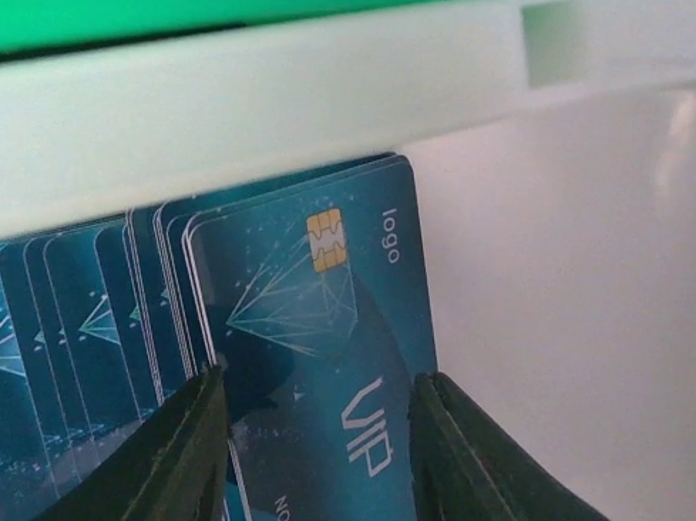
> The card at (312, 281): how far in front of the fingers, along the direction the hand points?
About 0.6in.
